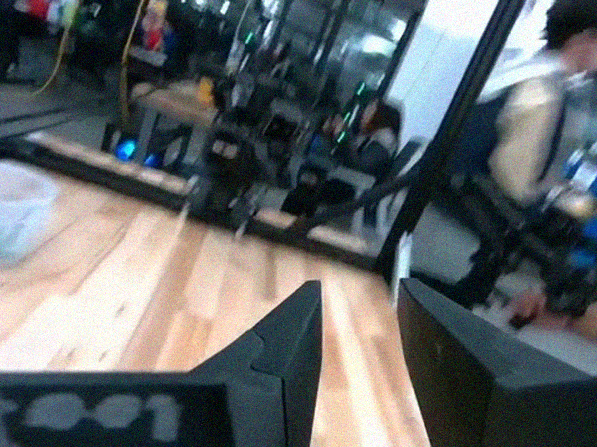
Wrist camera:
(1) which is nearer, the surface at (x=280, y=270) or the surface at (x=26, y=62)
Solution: Of the surface at (x=280, y=270) and the surface at (x=26, y=62), nearest the camera position is the surface at (x=280, y=270).
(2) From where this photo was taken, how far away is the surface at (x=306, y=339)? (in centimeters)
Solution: The picture puts the surface at (x=306, y=339) at a depth of 7.3 centimetres.
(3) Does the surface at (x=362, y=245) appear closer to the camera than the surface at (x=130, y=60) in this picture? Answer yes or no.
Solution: Yes.
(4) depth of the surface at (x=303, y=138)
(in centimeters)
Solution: The depth at the surface at (x=303, y=138) is 63.0 centimetres.
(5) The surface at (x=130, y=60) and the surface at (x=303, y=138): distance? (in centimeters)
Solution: The straight-line distance between the surface at (x=130, y=60) and the surface at (x=303, y=138) is 315.2 centimetres.
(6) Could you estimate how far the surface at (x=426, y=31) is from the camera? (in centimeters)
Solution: In this image, the depth of the surface at (x=426, y=31) is roughly 357.5 centimetres.
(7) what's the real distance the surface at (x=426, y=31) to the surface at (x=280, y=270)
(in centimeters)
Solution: The vector from the surface at (x=426, y=31) to the surface at (x=280, y=270) has a length of 359.2 centimetres.
